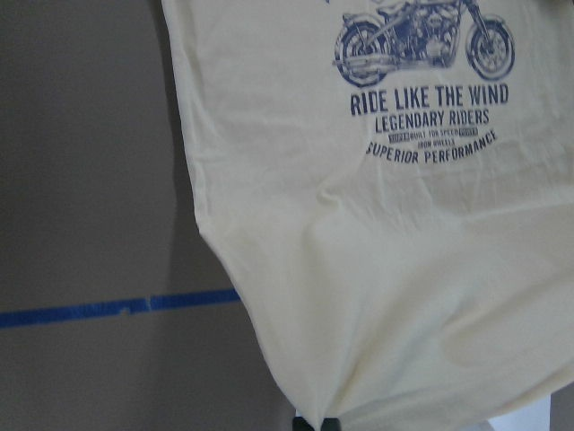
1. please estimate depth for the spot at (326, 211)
31.6 centimetres
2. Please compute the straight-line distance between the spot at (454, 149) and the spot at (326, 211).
13.4 centimetres
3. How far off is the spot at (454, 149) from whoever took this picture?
36.1 centimetres
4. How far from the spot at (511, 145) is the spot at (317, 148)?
19.0 centimetres
